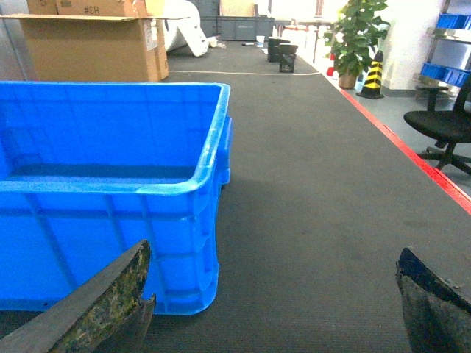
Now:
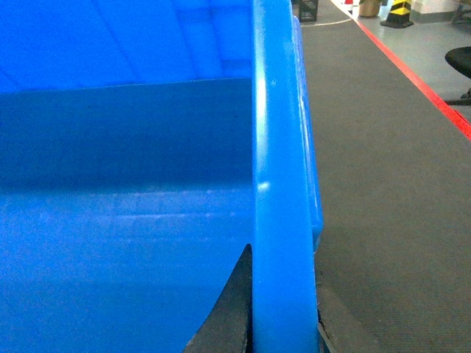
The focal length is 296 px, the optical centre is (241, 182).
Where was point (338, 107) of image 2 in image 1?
[298, 121]
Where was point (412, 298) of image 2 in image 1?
[326, 210]
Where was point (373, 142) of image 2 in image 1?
[320, 139]
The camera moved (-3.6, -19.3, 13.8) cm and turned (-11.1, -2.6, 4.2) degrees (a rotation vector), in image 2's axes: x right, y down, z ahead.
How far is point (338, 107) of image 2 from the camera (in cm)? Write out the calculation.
In image 1: (298, 121)
Lens distortion: small
Without the rotation = (298, 121) rotated by (11.1, 2.6, -4.2) degrees = (309, 52)
Parallax in y = 52 - 107 = -55 px
Pixels from centre = 52 - 182 = -130 px
Depth = (focal length · move down - pixels from centre · move ahead) / parallax = (296 · (-19.3) - (-130) · 13.8) / (-55) = (-5712.8 - (-1794)) / (-55) = -3918.8 / (-55) = 71.3 cm
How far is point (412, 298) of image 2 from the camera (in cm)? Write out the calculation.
In image 1: (326, 210)
Lens distortion: small
Without the rotation = (326, 210) rotated by (11.1, 2.6, -4.2) degrees = (341, 146)
Parallax in y = 146 - 298 = -152 px
Pixels from centre = 146 - 182 = -36 px
Depth = (focal length · move down - pixels from centre · move ahead) / parallax = (296 · (-19.3) - (-36) · 13.8) / (-152) = (-5712.8 - (-496.8)) / (-152) = -5216 / (-152) = 34.3 cm
